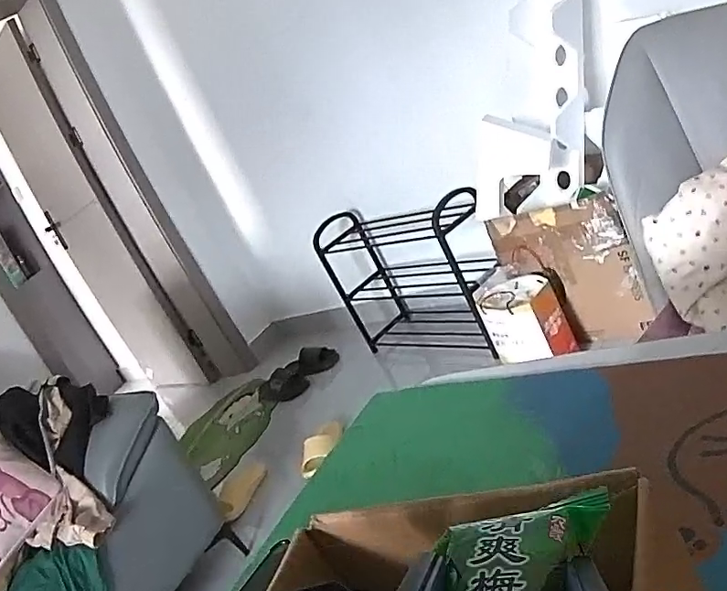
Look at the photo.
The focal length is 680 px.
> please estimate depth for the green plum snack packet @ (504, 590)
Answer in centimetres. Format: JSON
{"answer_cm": 12.0}
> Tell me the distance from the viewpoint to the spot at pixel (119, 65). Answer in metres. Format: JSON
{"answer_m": 2.658}
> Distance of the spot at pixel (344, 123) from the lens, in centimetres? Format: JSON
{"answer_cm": 232.9}
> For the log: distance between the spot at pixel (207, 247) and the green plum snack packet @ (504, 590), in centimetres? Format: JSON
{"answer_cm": 292.8}
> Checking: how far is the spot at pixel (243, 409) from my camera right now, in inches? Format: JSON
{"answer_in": 105.3}
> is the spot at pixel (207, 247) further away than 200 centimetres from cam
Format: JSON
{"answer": true}
